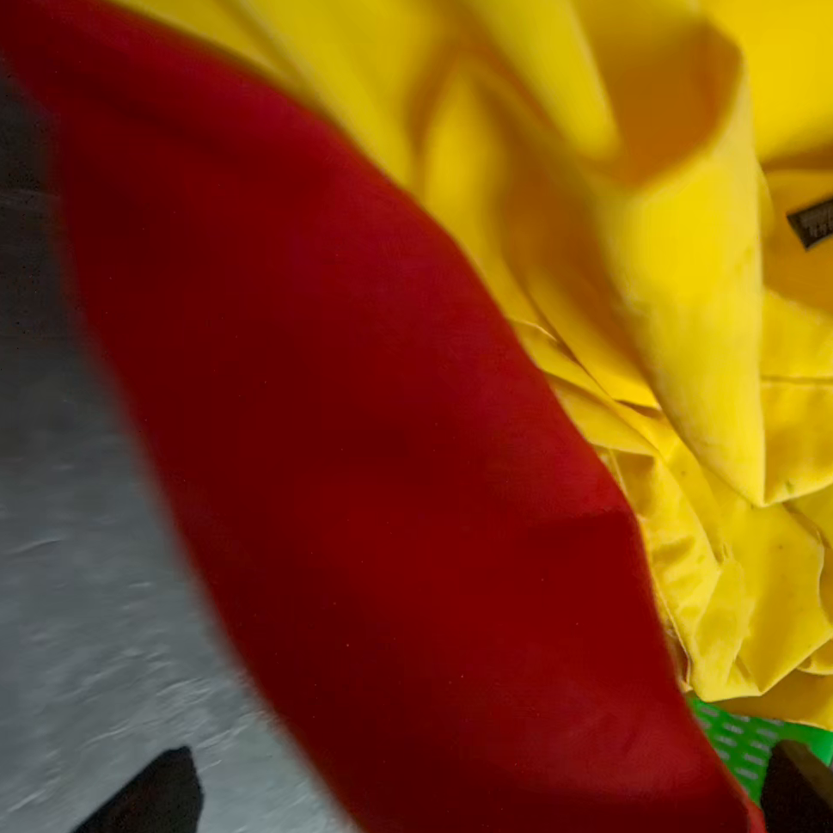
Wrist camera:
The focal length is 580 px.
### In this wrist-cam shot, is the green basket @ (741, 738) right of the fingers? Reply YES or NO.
YES.

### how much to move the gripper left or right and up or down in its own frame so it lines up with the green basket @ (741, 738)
10.8 cm right; 11.8 cm down.

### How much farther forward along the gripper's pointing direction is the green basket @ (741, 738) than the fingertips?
Approx. 9.9 cm.

